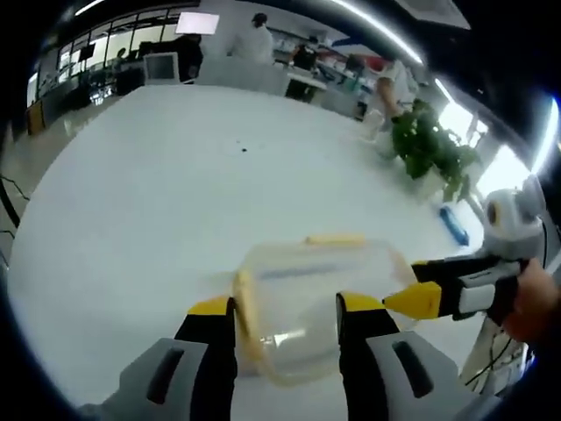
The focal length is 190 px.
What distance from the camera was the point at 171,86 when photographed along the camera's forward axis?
568 millimetres

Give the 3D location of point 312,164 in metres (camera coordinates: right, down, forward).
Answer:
(0.057, -0.100, 0.392)

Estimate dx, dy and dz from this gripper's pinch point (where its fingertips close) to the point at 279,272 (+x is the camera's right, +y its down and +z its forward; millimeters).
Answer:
(-4, 12, 56)

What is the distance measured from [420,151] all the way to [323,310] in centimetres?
55.6

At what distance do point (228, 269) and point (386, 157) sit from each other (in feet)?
2.350

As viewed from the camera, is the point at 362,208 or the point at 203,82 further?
the point at 203,82

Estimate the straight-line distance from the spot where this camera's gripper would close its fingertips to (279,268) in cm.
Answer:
6.0

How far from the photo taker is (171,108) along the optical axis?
0.406 meters

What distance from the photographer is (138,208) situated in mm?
188

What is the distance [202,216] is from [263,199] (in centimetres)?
9.2

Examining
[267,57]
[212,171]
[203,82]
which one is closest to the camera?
[212,171]

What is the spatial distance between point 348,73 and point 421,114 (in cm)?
426.1

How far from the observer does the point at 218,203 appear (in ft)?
0.791

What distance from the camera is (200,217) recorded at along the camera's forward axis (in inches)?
8.49

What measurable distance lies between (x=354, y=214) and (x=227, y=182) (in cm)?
22.4

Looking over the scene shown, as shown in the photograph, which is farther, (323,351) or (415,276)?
(415,276)

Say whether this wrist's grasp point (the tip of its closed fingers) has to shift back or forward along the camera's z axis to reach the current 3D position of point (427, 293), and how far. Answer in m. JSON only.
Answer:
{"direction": "back", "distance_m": 0.025}

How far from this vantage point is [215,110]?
0.458 m

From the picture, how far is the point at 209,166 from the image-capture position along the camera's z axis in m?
0.285

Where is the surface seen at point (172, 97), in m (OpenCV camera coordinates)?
(-0.396, -0.392, 0.467)

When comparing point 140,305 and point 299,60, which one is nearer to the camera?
point 140,305

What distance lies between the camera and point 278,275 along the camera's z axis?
177 millimetres

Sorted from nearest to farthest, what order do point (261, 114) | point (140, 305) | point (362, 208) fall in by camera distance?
point (140, 305) < point (362, 208) < point (261, 114)

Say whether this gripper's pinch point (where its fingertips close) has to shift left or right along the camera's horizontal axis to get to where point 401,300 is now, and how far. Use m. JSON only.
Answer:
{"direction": "right", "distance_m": 0.092}

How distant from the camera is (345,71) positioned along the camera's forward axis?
10.979 ft

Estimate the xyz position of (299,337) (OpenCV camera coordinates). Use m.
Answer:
(0.012, 0.116, 0.141)

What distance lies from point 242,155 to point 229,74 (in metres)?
0.664
